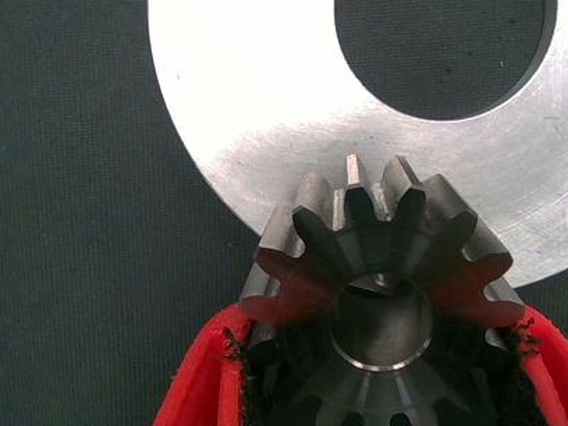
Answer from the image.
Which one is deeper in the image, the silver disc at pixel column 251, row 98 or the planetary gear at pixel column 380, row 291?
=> The silver disc is further.
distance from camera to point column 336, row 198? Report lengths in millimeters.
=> It's about 89 millimeters away.
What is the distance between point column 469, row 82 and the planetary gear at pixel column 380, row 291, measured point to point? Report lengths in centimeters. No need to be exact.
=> That's roughly 7 centimeters.
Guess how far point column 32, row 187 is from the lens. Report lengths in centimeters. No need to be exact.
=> Maybe 14 centimeters.
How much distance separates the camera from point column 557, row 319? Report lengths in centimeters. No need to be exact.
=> Estimated at 14 centimeters.
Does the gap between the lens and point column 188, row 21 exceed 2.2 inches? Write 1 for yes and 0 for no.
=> 1
